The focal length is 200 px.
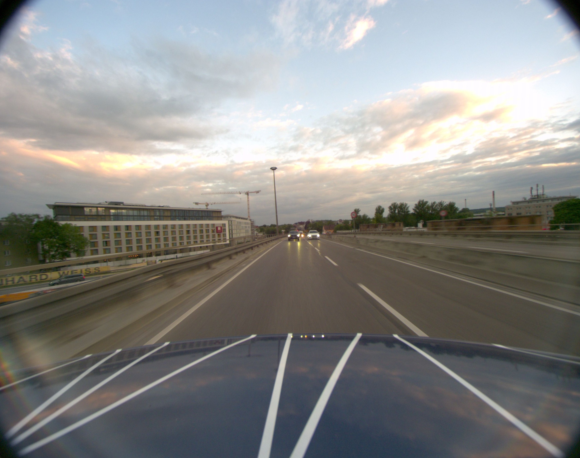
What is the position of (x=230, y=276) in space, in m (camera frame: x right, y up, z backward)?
(-2.19, -1.76, -7.56)

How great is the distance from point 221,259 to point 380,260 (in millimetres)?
7560

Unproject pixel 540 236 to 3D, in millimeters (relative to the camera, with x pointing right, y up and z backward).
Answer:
(15358, -466, -12440)

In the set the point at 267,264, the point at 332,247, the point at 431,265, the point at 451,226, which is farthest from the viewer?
the point at 451,226

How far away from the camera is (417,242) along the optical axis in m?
18.9

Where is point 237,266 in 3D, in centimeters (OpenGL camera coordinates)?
(-228, -165, -904)

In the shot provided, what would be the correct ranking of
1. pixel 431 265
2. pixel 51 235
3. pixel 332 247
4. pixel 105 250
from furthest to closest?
pixel 105 250 → pixel 51 235 → pixel 332 247 → pixel 431 265

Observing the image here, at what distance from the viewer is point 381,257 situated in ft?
37.7

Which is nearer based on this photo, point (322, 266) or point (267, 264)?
point (322, 266)

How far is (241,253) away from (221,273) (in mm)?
5012

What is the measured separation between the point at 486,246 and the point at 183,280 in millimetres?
17328

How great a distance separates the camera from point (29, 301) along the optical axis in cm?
3250

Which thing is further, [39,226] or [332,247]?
[39,226]

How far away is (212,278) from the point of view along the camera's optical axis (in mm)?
6563

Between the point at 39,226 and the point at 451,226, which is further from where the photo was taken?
the point at 39,226

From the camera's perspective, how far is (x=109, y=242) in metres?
80.2

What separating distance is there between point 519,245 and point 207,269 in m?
18.8

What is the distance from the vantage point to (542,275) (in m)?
4.76

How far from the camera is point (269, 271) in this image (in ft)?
26.8

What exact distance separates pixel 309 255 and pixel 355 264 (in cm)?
415

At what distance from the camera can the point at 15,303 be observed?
3195 centimetres

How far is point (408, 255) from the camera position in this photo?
10.3 m

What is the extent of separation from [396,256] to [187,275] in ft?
32.4
